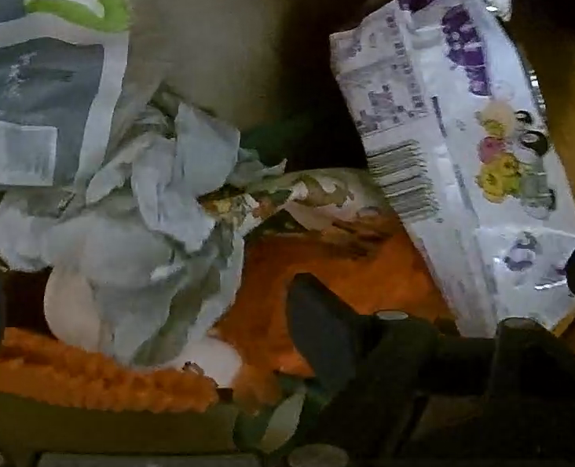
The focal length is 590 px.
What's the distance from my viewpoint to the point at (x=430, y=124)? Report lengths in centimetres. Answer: 20.8
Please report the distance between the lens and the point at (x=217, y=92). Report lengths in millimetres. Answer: 239
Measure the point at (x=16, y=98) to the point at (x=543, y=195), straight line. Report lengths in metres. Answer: 0.193
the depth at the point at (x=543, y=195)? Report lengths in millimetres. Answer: 219
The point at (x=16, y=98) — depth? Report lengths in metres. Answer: 0.147
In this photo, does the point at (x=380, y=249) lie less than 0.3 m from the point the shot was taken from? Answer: yes
